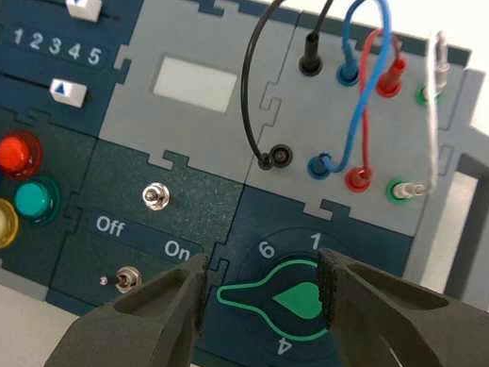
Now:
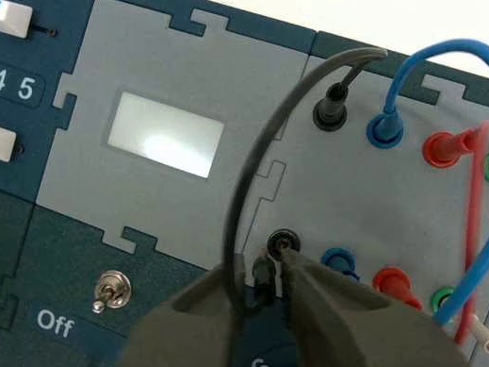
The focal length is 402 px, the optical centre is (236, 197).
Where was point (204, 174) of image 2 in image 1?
[223, 110]
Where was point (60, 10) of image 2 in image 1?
[121, 3]
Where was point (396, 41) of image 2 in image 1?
hidden
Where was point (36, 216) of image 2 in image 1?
[98, 147]
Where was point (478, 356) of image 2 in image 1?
[421, 227]
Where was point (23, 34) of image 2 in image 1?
[95, 19]
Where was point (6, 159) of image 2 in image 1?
[79, 106]
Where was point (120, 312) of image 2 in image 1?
[160, 213]
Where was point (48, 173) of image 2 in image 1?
[109, 115]
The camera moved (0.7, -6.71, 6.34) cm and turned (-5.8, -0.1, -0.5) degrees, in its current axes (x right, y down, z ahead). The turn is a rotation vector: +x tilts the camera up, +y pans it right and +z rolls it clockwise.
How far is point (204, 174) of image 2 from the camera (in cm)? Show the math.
In image 1: (223, 110)
Lens distortion: small
With the camera's turn undone = (223, 110) rotated by (5.8, 0.1, 0.5) degrees = (224, 66)
Shift in y = 66 − 174 = -108 px
Pixels from centre = 66 − 197 = -131 px
Depth = (focal length × move down − pixels from centre × move ahead) ÷ shift = (402 × (-6.71) − (-131) × 6.34) ÷ (-108) = (-2697.42 − (-830.54)) ÷ (-108) = -1866.88 ÷ (-108) = 17.3 cm
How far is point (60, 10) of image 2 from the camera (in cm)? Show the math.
In image 1: (121, 3)
Lens distortion: small
With the camera's turn undone = (121, 3) rotated by (5.8, 0.1, 0.5) degrees = (117, -51)
Shift in y = -51 − 10 = -61 px
Pixels from centre = -51 − 197 = -248 px
Depth = (focal length × move down − pixels from centre × move ahead) ÷ shift = (402 × (-6.71) − (-248) × 6.34) ÷ (-61) = (-2697.42 − (-1572.32)) ÷ (-61) = -1125.1 ÷ (-61) = 18.4 cm
